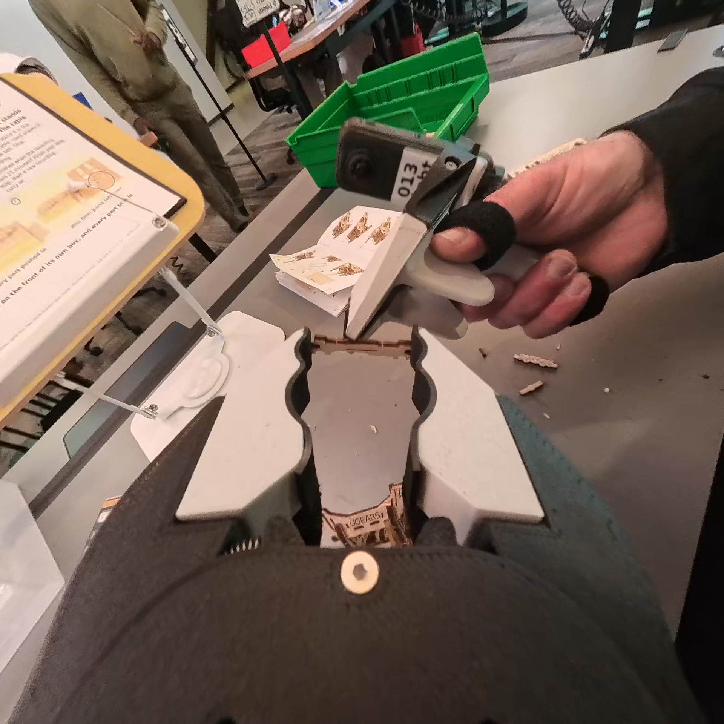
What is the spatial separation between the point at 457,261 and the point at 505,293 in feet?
0.151

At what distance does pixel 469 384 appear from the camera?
0.097m

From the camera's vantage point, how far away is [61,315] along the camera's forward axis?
0.250m

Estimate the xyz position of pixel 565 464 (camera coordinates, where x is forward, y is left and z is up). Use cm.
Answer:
(7.1, -4.8, -2.4)

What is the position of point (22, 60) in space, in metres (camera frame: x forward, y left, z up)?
(1.316, 1.471, 1.305)

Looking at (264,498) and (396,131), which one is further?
(396,131)

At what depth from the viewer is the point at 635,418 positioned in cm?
20.8

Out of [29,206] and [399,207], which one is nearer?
[29,206]

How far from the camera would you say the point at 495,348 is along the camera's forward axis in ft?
0.911

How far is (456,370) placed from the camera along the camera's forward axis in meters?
0.103

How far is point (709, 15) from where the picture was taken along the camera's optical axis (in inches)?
62.73

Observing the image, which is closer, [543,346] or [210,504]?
[210,504]

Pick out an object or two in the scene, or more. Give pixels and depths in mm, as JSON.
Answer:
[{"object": "strip", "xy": [364, 347], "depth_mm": 135}, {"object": "green bin", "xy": [391, 102], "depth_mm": 595}, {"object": "white stand", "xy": [219, 372], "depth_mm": 406}, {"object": "folded instruction sheet", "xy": [333, 250], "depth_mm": 470}]

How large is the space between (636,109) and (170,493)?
60.1 centimetres

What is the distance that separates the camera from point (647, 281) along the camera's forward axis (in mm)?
256

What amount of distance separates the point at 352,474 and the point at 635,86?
0.612 meters

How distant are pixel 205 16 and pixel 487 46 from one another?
3.841m

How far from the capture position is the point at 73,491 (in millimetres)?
407
